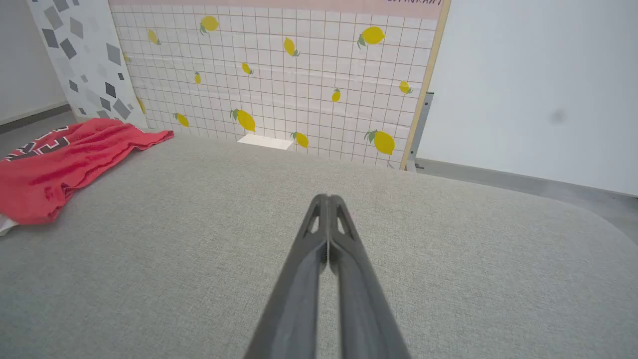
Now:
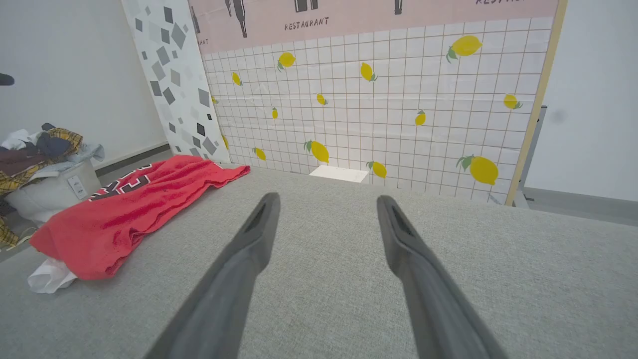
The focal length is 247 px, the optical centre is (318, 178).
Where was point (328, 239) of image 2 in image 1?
[245, 187]
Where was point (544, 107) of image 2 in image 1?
[431, 94]
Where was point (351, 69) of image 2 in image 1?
[275, 42]
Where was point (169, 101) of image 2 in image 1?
[69, 55]
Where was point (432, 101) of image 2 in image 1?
[345, 81]
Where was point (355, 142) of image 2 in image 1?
[280, 113]
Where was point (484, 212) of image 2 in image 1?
[360, 168]
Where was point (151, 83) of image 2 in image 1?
[44, 31]
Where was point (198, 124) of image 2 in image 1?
[107, 84]
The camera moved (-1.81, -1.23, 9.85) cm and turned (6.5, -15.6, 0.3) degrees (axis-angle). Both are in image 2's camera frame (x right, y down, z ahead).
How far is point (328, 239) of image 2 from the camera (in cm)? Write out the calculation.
Match in image 1: (245, 187)
Lens distortion: small
Corrected for the turn = (245, 187) rotated by (-6.5, 15.6, -0.3) degrees = (314, 215)
Disparity in y = 215 - 239 = -24 px
Pixels from centre = 215 - 178 = 37 px
Depth = (focal length * move down - pixels from centre * move ahead) / disparity = (247 * (-1.23) - 37 * 9.85) / (-24) = (-303.81 - 364.45) / (-24) = -668.26 / (-24) = 27.8 cm
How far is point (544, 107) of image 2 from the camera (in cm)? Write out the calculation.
Match in image 1: (431, 94)
Lens distortion: too large to triangulate
Depth ≈ 73.7 cm
